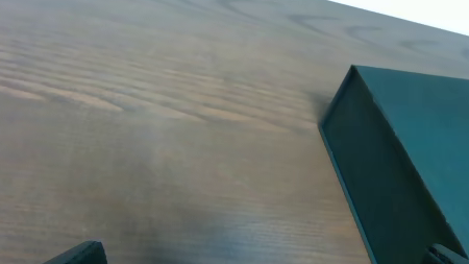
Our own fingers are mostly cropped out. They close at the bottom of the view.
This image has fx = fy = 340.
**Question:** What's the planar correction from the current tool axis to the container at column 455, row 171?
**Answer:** right: 13.8cm / down: 5.1cm

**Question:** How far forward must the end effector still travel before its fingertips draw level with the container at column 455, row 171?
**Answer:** about 13.2cm

